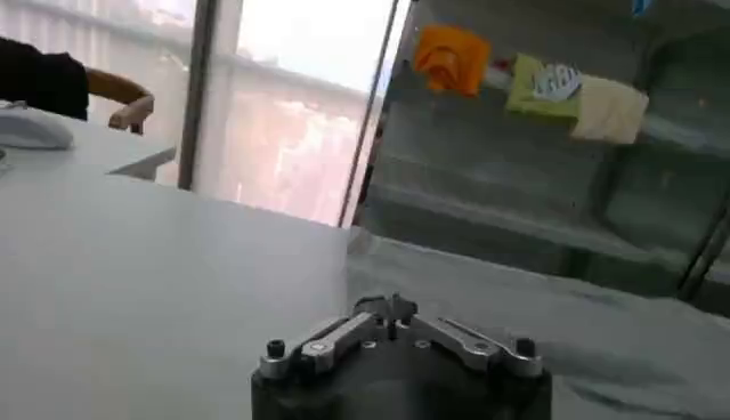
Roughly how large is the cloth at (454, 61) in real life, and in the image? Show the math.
True size ≈ 17.9 cm
Opposite edges: (416, 52), (485, 69)
Apparent size = √((485 − 416)² + (69 − 52)²) = 71 px
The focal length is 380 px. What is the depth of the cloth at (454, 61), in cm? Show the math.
Distance = focal length × true size ÷ apparent size = 380 × 17.9 ÷ 71 = 95.8 cm
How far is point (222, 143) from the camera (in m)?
1.598
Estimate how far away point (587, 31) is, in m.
1.297
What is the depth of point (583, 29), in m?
1.294
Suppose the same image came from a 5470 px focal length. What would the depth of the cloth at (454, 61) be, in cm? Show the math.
Distance = focal length × true size ÷ apparent size = 5470 × 17.9 ÷ 71 = 1379.1 cm
